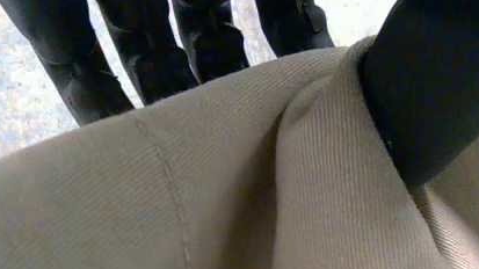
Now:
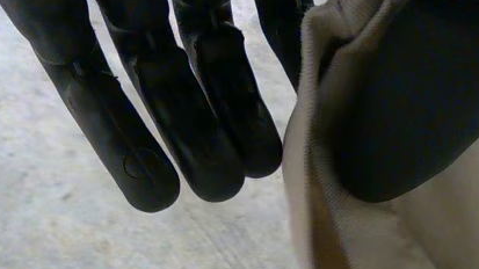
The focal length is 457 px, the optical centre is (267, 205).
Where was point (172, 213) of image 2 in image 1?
hidden
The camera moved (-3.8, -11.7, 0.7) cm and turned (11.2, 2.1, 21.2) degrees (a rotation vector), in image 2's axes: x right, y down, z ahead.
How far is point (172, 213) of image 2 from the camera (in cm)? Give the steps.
Match in image 1: hidden, so can't triangulate
Depth: about 66.8 cm
